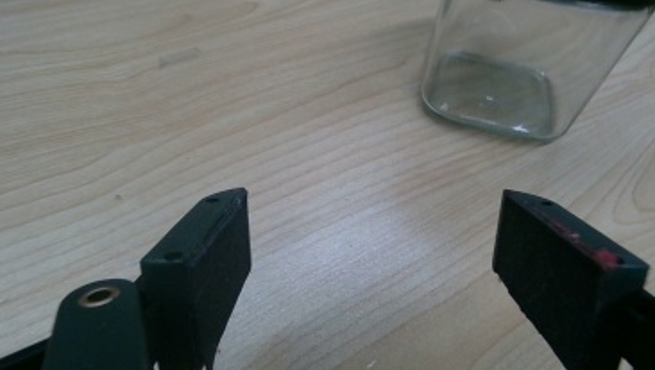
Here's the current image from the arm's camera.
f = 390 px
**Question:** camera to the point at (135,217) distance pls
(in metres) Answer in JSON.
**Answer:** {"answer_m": 0.146}

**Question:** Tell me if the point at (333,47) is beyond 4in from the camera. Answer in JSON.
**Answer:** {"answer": true}

